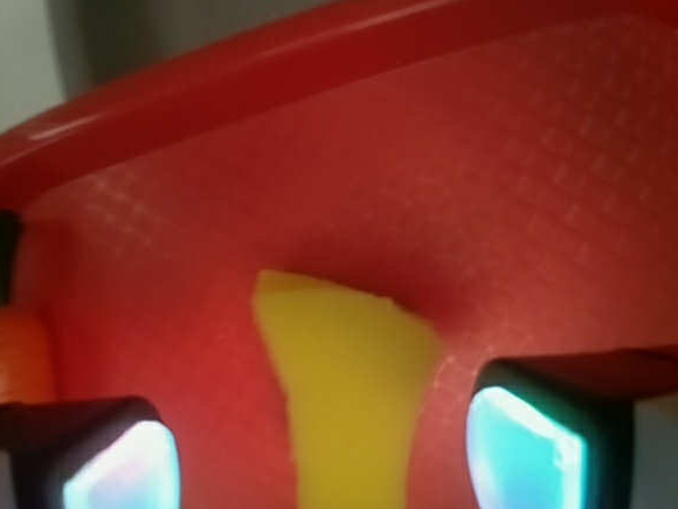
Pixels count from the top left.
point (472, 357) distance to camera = 5 inches
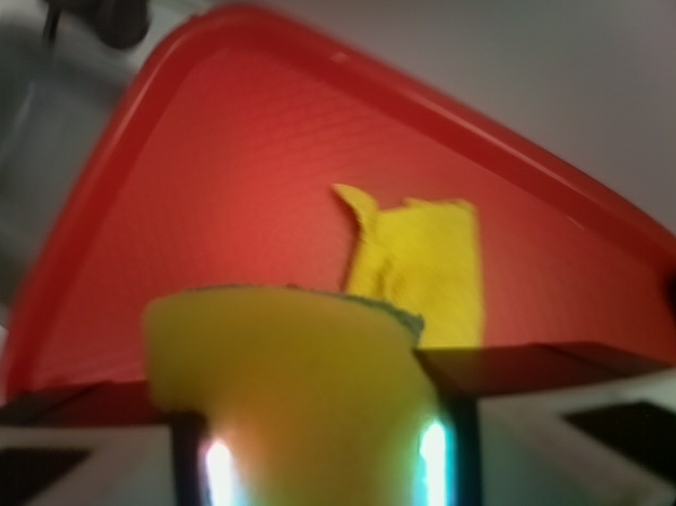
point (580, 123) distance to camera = 9 inches
